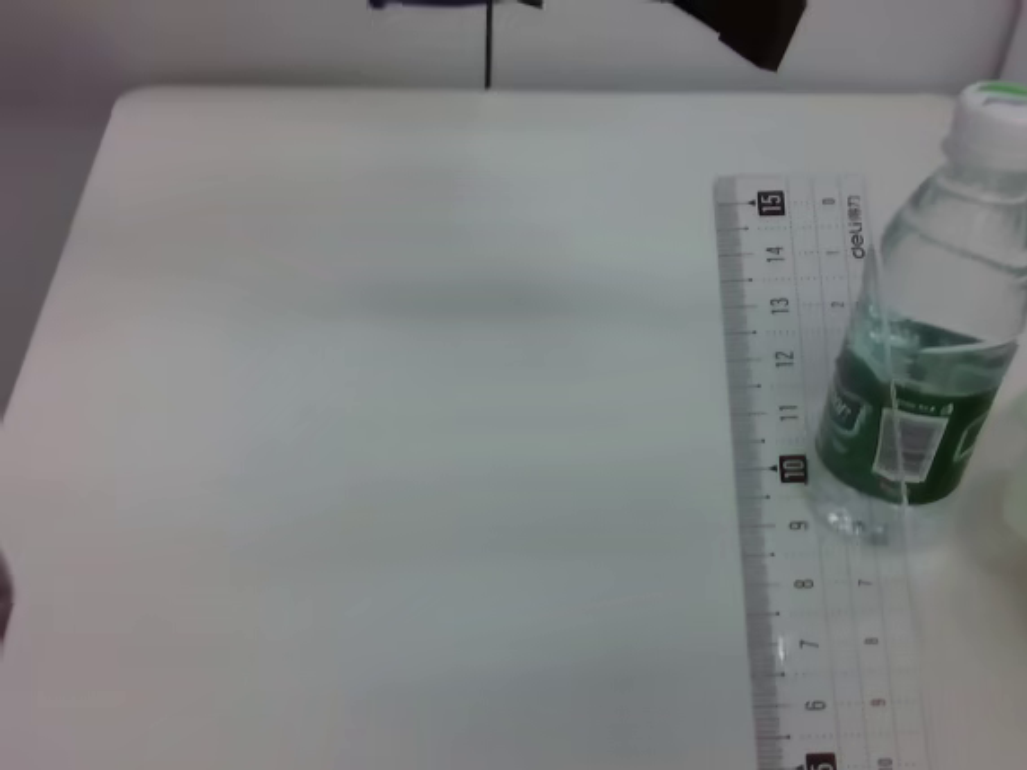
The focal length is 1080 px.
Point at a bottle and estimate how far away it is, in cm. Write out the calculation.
Location: (952, 277)
Opposite edges: (873, 538), (1007, 84)
Size in pixels = sqrt((1007 - 873)**2 + (538 - 84)**2) = 473 px
Real size ~ 17.7 cm
Depth = focal length * real size / size in pixels = 1080 * 17.7 / 473 = 40.4 cm
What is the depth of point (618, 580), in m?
0.418
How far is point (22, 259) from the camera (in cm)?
79.3
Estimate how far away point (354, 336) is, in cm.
52.5
